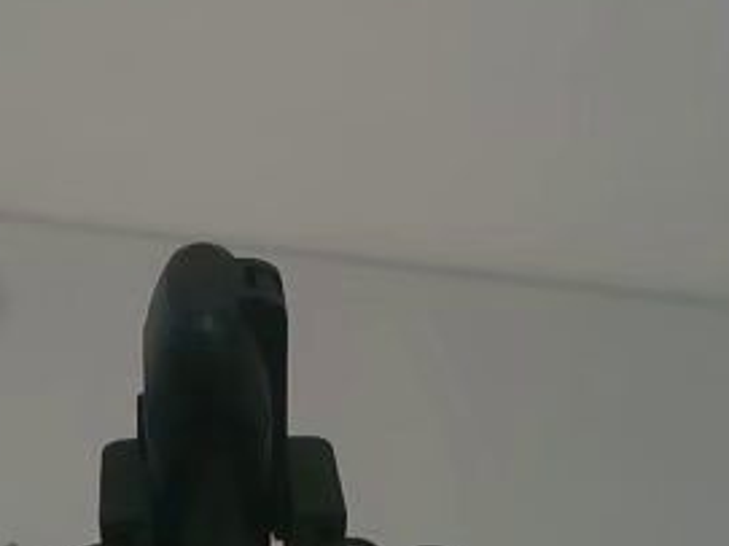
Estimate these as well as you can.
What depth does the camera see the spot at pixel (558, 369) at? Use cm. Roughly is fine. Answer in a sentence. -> In this image, the depth of the spot at pixel (558, 369) is roughly 55 cm.
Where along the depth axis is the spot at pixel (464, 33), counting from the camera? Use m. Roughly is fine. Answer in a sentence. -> The distance from the camera to the spot at pixel (464, 33) is 0.58 m.
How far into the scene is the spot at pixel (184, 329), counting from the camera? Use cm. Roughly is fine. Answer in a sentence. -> In this image, the depth of the spot at pixel (184, 329) is roughly 15 cm.
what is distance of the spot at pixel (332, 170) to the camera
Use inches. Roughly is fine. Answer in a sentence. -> The distance from the camera to the spot at pixel (332, 170) is 25 in.
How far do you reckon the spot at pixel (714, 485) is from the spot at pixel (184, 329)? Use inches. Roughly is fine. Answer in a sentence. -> The vector from the spot at pixel (714, 485) to the spot at pixel (184, 329) has a length of 15 in.
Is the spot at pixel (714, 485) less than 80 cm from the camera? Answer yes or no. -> Yes
